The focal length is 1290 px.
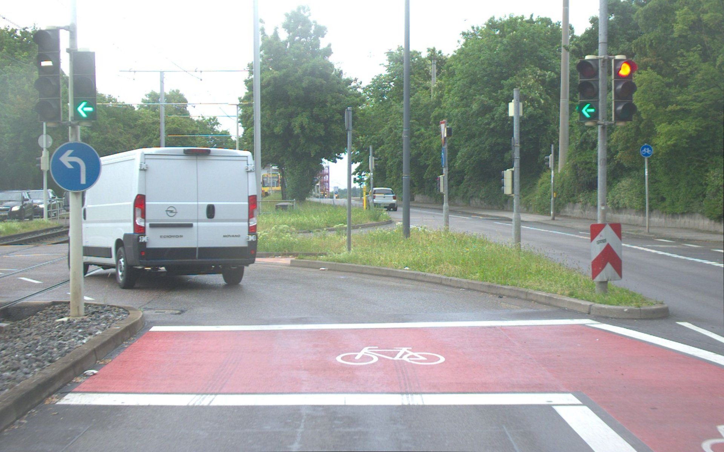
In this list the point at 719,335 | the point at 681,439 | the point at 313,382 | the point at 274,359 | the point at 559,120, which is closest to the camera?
the point at 681,439

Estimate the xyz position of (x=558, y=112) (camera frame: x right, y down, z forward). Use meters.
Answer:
(11.06, -6.02, 71.99)

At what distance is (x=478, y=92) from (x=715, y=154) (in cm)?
3260

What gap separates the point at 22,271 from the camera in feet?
81.6

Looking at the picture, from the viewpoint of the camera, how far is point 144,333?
13.8m

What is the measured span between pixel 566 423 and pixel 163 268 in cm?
1201

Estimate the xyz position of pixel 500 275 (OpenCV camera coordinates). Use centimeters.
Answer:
(212, 82, 1954)

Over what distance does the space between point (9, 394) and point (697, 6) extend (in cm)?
4133

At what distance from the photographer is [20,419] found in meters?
8.35

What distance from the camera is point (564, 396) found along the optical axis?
31.8 feet

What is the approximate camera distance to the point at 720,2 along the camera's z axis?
143 ft

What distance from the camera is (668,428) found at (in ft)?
27.9

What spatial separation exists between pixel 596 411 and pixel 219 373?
3.36 meters

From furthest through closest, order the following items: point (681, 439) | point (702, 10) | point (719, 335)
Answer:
point (702, 10), point (719, 335), point (681, 439)

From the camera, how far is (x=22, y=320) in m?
17.2

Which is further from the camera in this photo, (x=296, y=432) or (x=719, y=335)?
(x=719, y=335)

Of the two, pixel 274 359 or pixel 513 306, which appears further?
pixel 513 306

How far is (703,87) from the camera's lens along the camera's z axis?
45.9 metres

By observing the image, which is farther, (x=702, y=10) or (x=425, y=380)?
(x=702, y=10)

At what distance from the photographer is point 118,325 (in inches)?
557

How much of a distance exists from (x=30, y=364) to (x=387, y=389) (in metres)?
2.96

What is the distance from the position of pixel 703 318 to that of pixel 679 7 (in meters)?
33.4

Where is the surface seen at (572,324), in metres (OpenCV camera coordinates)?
(2.46, 1.18, 14.89)
